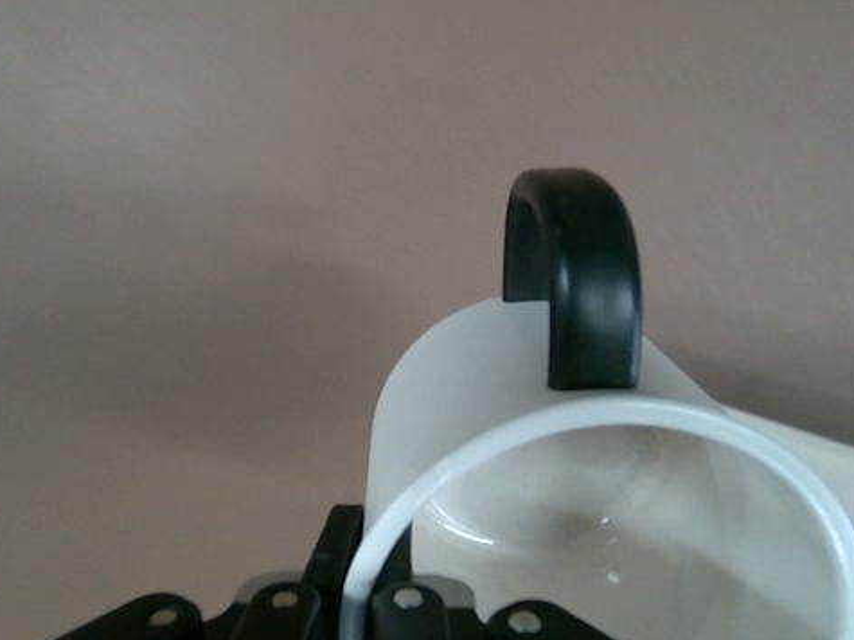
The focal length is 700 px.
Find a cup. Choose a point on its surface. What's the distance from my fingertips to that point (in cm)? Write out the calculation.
Where the fingertips would meet: at (366, 571), depth ≈ 16.4 cm
Cup: at (630, 507), depth ≈ 20.4 cm
Ahead = object depth − fingertip depth = 20.4 − 16.4 = 4.0 cm
Right of the fingertips ≈ 7.5 cm
Down from the fingertips ≈ -0.3 cm
Distance = √(ahead² + right² + down²) = √(4.0² + 7.5² + (-0.3)²) = 8.5 cm
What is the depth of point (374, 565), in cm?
12.3
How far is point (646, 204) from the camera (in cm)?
36.6
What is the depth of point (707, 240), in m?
0.37
